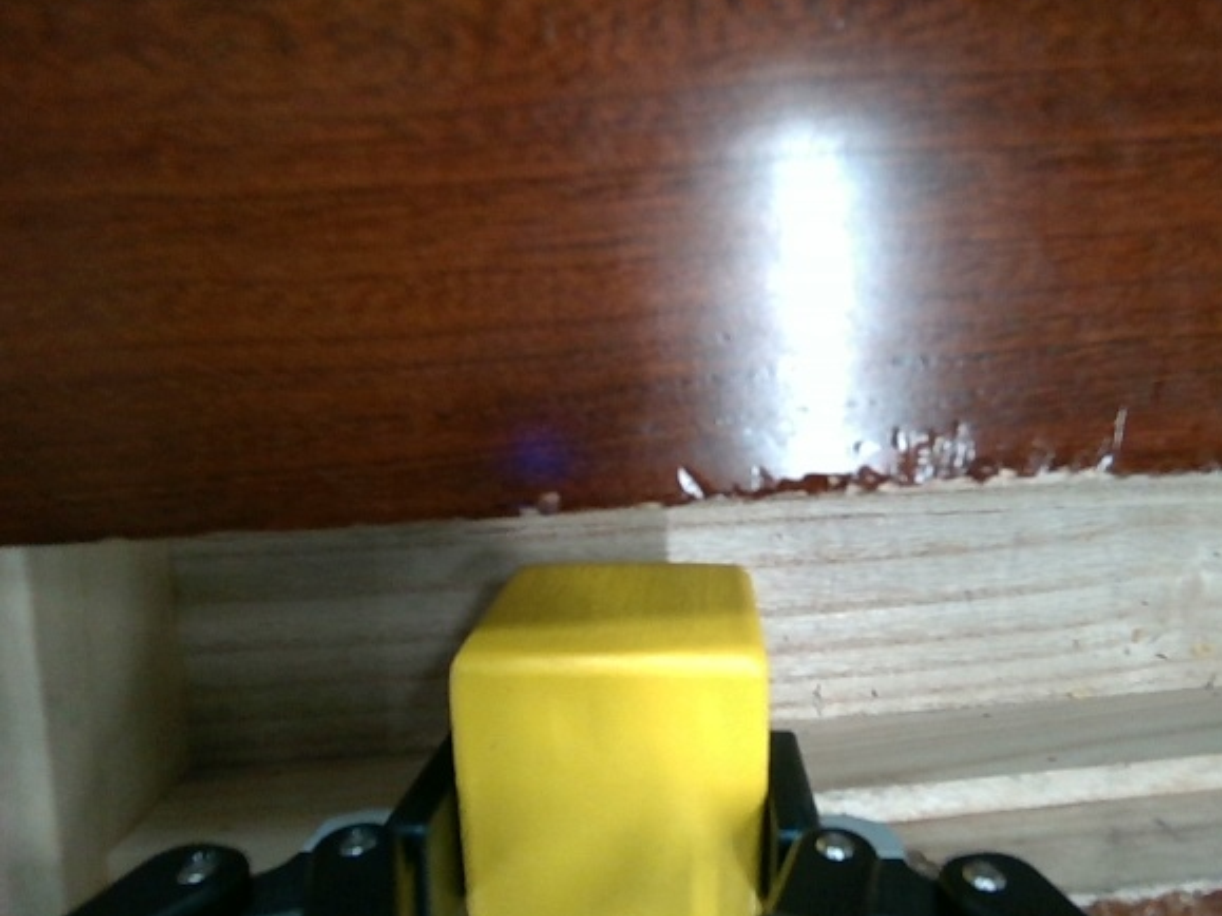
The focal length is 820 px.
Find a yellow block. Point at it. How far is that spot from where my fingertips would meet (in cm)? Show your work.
Where the fingertips would meet: at (626, 775), depth ≈ 16.4 cm
Yellow block: at (606, 684), depth ≈ 12.4 cm
Ahead = object depth − fingertip depth = 12.4 − 16.4 = -4.0 cm
Right of the fingertips ≈ 0.0 cm
Down from the fingertips ≈ -2.8 cm
Distance = √(ahead² + right² + down²) = √((-4.0)² + 0.0² + (-2.8)²) = 4.9 cm
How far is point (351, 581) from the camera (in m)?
0.201
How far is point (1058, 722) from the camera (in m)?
0.215
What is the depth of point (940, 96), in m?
0.122
